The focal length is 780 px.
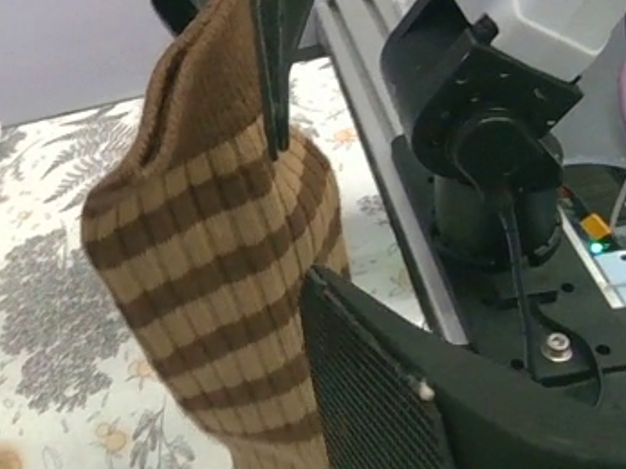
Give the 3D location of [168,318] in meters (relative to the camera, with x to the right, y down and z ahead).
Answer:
(-0.036, 0.021, 0.188)

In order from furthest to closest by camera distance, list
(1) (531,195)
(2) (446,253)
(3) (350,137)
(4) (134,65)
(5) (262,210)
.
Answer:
(4) (134,65)
(3) (350,137)
(2) (446,253)
(1) (531,195)
(5) (262,210)

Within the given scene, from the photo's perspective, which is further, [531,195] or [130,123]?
[130,123]

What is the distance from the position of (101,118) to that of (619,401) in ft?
1.38

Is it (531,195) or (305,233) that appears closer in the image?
(305,233)

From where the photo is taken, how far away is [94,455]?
405mm

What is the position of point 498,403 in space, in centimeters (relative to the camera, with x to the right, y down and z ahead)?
(1.9, 1.8, 9.1)

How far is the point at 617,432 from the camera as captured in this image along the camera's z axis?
8.3cm

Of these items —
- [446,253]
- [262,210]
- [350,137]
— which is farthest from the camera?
[350,137]

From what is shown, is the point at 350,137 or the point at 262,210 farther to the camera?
the point at 350,137

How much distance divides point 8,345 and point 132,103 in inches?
9.83

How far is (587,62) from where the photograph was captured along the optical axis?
0.37 m

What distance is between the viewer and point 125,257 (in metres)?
0.17

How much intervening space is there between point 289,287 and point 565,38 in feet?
0.72

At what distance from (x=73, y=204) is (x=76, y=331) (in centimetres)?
12.2

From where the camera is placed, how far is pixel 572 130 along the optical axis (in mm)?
545

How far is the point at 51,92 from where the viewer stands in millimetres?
690

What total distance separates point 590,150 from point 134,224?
0.42m

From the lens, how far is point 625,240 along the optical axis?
475 millimetres

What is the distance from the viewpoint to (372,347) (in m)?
0.11

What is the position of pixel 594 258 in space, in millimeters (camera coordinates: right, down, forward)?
(149, 12, 468)

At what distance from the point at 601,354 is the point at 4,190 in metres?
0.41

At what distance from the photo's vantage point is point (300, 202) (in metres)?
0.20
